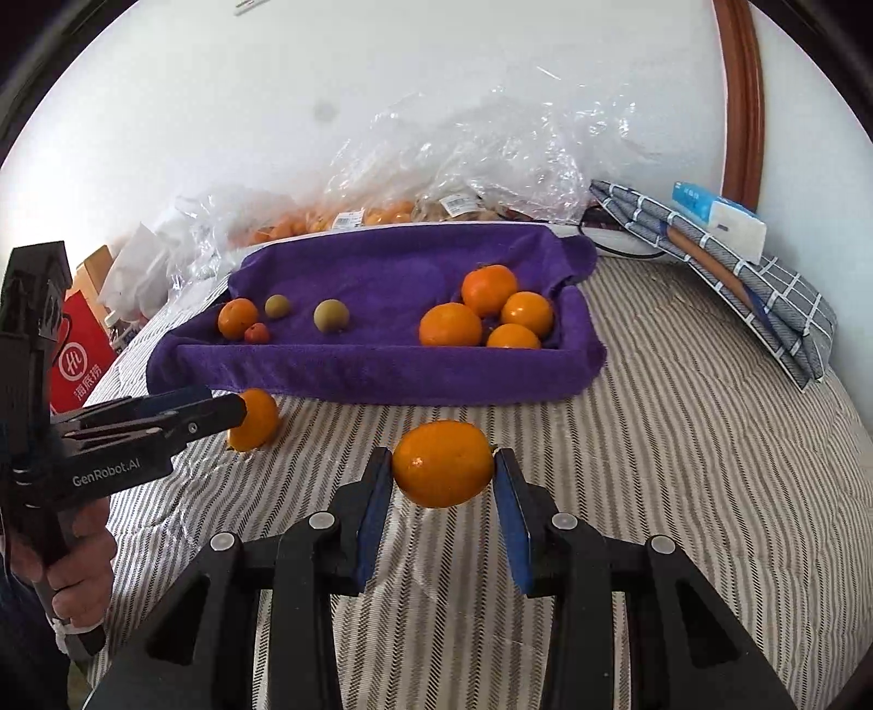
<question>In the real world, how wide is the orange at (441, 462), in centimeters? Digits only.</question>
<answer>3.4</answer>
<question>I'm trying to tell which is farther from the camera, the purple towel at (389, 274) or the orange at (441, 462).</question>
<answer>purple towel</answer>
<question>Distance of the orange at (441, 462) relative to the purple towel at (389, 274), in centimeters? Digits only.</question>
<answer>25.0</answer>
